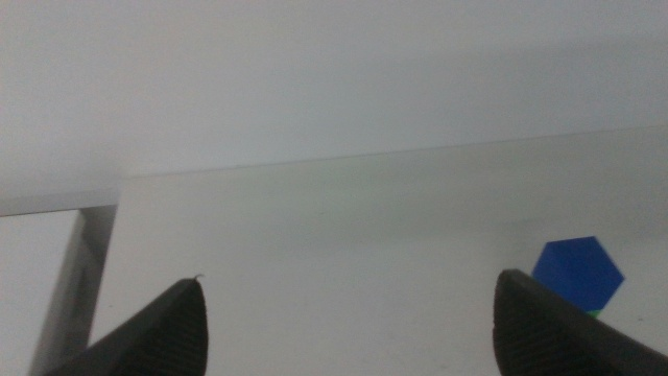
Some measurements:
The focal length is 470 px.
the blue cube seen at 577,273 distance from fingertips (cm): 37.3
